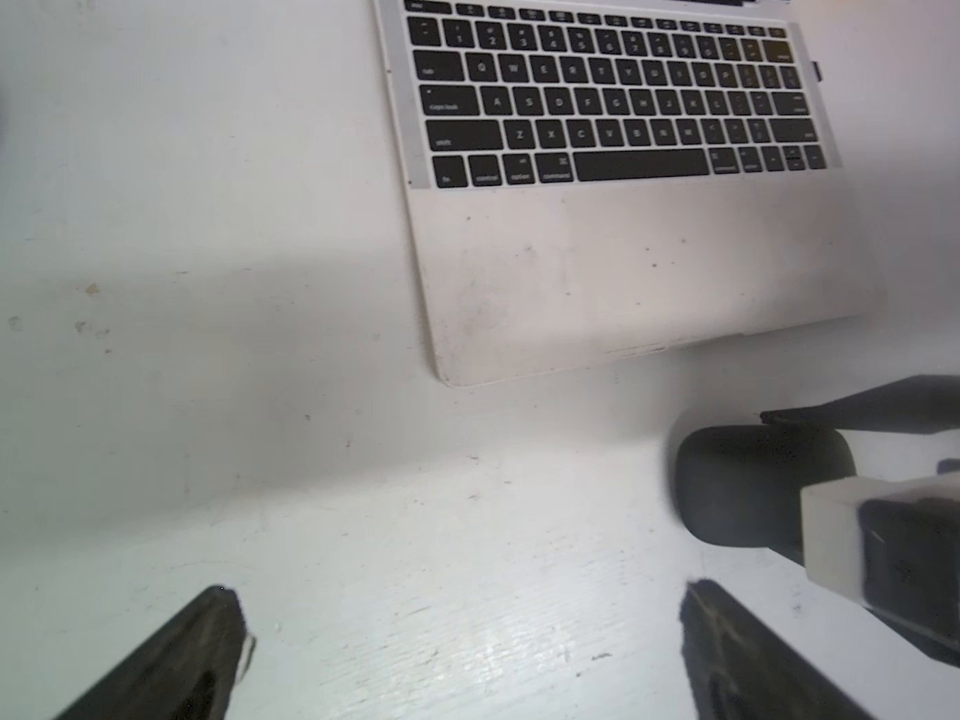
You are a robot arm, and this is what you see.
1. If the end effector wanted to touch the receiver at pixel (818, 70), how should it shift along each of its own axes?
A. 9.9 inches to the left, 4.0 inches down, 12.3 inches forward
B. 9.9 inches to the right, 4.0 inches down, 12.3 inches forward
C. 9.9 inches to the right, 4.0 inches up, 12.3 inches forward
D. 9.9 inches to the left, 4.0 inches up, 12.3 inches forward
C
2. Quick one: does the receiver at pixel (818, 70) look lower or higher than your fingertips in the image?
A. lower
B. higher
B
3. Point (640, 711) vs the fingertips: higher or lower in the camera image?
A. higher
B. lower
B
